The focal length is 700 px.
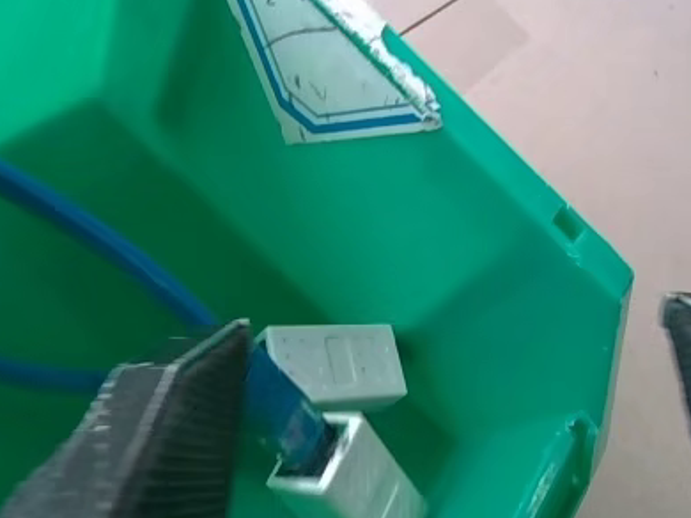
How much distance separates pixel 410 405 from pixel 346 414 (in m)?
0.039

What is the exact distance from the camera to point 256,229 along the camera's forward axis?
0.648 feet

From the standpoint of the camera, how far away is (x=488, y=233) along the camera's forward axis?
15.5 centimetres

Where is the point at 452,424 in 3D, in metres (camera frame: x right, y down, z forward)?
(0.030, 0.047, 0.192)

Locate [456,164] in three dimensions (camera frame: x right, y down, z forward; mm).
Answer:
(24, -20, 150)

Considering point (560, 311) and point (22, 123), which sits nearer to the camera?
point (560, 311)

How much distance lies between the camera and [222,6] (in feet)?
0.532

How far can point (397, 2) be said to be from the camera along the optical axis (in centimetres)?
29.0

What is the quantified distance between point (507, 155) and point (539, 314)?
0.037 m

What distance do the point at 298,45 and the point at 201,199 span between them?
0.205 feet

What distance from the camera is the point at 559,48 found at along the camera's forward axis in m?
0.324

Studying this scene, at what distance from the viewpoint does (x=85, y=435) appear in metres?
0.068

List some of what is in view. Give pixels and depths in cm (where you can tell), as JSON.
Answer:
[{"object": "blue cable", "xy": [41, 197]}, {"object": "white coupler", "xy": [353, 492], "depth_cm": 15.2}]

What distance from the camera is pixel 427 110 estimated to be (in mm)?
147

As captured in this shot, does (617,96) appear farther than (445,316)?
Yes

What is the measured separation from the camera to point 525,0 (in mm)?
332

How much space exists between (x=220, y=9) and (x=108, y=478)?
0.126m

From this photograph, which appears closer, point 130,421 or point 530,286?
point 130,421
